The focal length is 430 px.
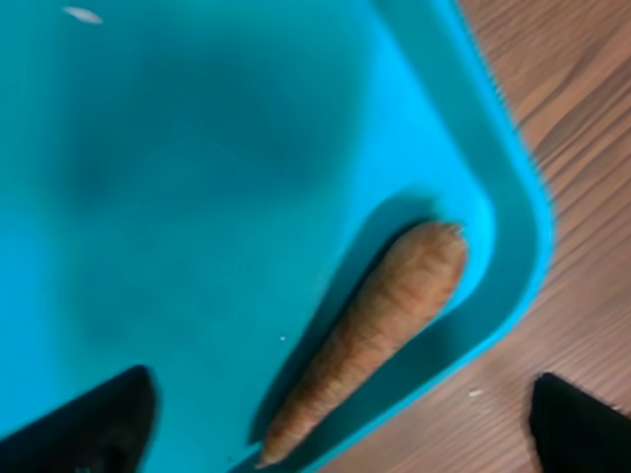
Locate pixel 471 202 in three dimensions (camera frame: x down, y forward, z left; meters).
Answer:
(-0.013, 0.159, -0.060)

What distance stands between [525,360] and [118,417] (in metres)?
0.182

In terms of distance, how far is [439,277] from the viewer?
0.459 ft

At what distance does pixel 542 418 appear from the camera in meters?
0.086

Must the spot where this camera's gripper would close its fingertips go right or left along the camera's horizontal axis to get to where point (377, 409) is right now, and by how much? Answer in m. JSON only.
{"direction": "right", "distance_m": 0.021}

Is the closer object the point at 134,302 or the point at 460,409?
the point at 134,302

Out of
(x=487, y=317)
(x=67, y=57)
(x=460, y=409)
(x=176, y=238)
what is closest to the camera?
(x=67, y=57)

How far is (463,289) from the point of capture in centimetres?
17.4

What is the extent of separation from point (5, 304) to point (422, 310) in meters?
0.139

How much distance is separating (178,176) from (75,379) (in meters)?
0.088

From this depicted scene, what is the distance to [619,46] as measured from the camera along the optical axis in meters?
0.145

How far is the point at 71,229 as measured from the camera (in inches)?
5.57

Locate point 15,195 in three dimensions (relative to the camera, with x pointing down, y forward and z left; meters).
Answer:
(-0.013, 0.135, 0.091)

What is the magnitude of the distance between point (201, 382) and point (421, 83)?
0.139 meters

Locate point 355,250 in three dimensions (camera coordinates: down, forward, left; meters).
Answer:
(0.005, 0.159, -0.015)

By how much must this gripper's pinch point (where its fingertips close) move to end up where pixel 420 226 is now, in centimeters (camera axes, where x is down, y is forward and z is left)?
(-3.7, 5.4, -3.1)

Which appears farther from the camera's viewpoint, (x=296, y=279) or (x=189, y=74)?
(x=296, y=279)

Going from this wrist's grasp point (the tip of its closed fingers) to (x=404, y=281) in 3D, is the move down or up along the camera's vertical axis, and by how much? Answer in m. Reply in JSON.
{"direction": "up", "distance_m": 0.019}

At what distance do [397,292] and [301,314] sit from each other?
0.042 m

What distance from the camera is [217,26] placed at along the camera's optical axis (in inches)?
4.91

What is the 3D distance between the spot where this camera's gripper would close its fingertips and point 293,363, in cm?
8.3

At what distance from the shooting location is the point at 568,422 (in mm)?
76

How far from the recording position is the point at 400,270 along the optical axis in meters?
0.143

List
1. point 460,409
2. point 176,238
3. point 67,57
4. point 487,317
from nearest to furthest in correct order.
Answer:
point 67,57 → point 176,238 → point 487,317 → point 460,409

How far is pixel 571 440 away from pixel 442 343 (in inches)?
3.91

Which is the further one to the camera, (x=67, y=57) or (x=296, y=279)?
(x=296, y=279)

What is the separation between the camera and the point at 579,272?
18.2 cm
